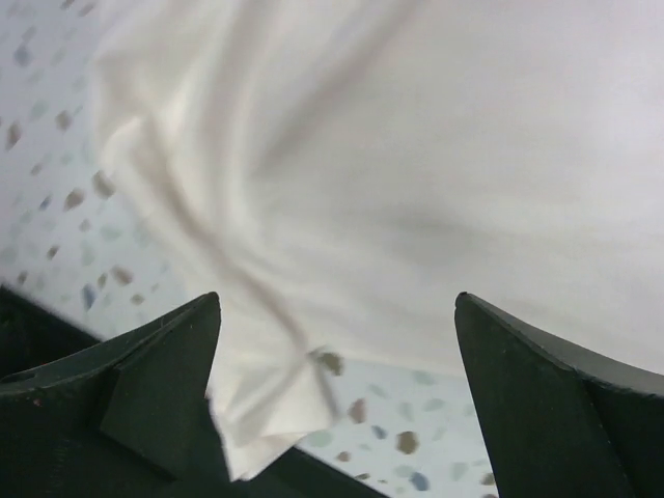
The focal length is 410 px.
(1) The spot at pixel <385, 380> is less than 10 centimeters from camera, true? Answer in JSON.
Solution: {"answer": false}
(2) Let me know the depth of the spot at pixel <294, 375>. Give it in centimetres. A rough figure will do. Answer in JSON.
Solution: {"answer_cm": 30}
(3) How far away from the viewer does the spot at pixel <250, 233> sit? Give it in centimetres. A rough figure will do. Answer in JSON.
Solution: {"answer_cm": 29}
